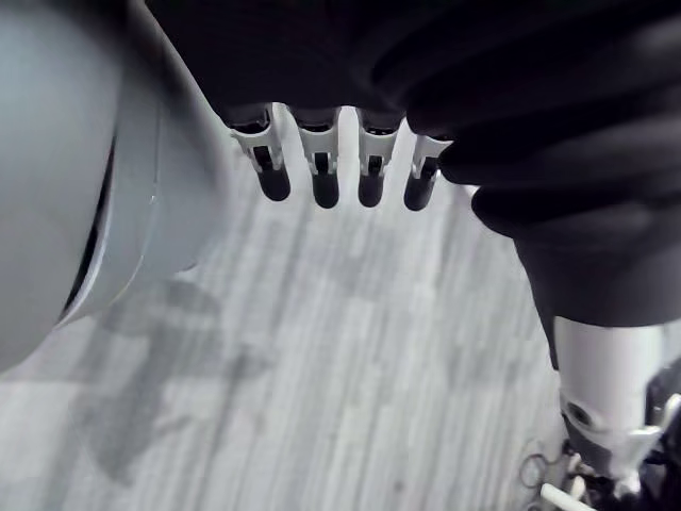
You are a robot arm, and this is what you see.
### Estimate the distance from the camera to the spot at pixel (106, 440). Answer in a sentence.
The spot at pixel (106, 440) sits 0.515 m from the camera.

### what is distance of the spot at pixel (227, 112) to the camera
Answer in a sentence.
The estimated depth of the spot at pixel (227, 112) from the camera is 0.097 m.

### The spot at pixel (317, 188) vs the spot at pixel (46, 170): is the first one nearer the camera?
No.

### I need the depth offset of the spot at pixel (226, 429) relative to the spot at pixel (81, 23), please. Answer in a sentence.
Relative to the camera, the spot at pixel (226, 429) is deeper than the spot at pixel (81, 23) by 0.524 m.

